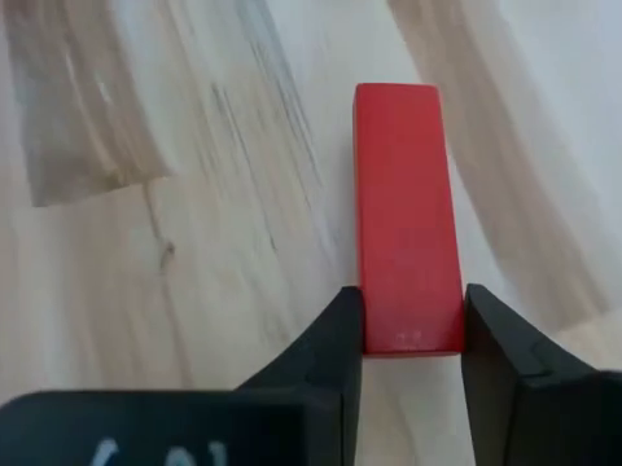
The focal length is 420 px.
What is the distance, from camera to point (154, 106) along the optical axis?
0.145m

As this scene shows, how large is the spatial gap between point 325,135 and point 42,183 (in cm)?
9.0

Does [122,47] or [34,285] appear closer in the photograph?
[34,285]

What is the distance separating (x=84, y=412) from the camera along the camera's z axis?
0.036 meters

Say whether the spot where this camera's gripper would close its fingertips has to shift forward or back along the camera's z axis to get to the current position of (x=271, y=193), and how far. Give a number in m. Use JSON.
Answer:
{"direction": "forward", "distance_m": 0.028}

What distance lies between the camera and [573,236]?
129 mm

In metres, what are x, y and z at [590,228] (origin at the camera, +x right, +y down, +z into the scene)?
(0.093, -0.002, 0.129)

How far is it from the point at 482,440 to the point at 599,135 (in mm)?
121

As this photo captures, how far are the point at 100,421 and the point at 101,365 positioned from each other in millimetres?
98

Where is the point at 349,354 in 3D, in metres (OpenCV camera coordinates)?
(0.007, 0.021, 0.071)

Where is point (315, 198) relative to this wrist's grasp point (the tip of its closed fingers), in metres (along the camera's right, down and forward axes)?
(-0.020, -0.030, 0.027)

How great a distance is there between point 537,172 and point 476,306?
0.073 metres

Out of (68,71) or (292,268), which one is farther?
(68,71)

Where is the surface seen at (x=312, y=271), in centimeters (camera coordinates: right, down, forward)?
(0.1, 1.2, 12.8)

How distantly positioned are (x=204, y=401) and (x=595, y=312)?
0.428ft

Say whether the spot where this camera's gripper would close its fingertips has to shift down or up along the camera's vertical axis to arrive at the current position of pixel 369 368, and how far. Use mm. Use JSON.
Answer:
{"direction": "down", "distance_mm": 20}

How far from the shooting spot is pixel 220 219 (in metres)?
0.133

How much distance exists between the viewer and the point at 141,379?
12.0cm

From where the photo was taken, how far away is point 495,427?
0.067 metres

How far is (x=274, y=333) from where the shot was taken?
123 mm

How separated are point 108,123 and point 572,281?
6.24 inches

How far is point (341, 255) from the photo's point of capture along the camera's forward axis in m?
0.129

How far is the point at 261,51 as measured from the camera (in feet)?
0.496

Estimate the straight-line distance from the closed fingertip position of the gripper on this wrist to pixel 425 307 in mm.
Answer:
14

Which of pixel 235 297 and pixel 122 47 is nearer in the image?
pixel 235 297
